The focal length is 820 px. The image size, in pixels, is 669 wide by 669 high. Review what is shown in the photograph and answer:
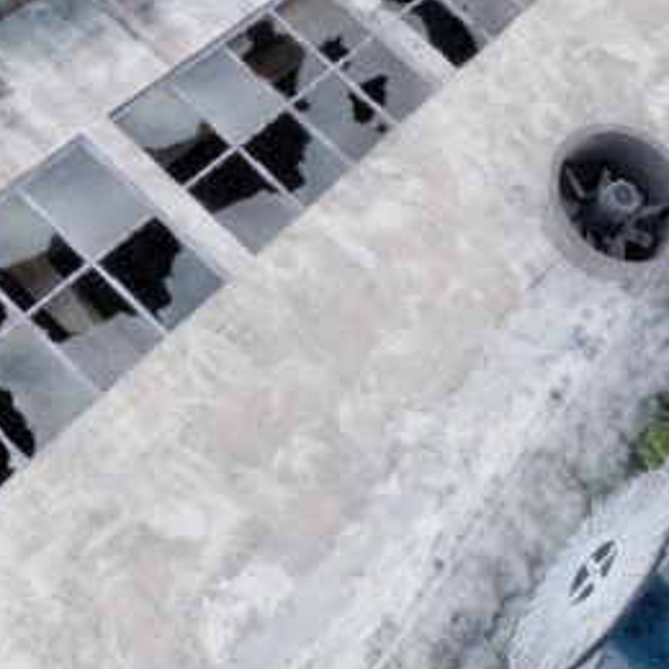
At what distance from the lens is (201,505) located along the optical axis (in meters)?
9.70

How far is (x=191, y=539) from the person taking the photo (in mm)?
9619

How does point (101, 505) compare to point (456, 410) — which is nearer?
point (101, 505)

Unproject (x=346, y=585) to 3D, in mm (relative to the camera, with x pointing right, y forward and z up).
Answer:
(217, 9714, -2531)

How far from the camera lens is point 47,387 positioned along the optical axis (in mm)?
25964

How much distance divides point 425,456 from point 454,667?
6.96 ft

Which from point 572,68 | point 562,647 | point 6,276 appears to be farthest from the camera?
point 6,276

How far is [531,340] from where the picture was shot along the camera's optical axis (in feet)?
34.9

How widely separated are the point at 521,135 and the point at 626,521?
5884mm

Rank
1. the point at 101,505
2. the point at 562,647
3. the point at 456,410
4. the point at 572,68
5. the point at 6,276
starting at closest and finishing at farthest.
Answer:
the point at 562,647 → the point at 101,505 → the point at 456,410 → the point at 572,68 → the point at 6,276

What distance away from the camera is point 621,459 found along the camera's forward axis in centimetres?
1044

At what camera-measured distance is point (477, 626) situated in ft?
32.1

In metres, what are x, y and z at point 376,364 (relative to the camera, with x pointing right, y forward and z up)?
(0.56, 10.30, -0.27)

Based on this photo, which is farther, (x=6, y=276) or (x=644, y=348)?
(x=6, y=276)

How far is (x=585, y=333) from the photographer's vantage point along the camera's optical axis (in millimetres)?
10764

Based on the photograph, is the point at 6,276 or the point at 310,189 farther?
the point at 310,189

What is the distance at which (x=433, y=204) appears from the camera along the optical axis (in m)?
10.9

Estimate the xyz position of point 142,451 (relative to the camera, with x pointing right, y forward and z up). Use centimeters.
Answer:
(-196, 975, -111)

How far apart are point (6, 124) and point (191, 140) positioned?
3.94 metres

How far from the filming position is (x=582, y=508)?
10237 mm

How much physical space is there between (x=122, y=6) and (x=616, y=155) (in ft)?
23.8

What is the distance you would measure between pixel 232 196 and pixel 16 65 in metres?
14.8

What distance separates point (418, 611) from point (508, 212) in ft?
16.1
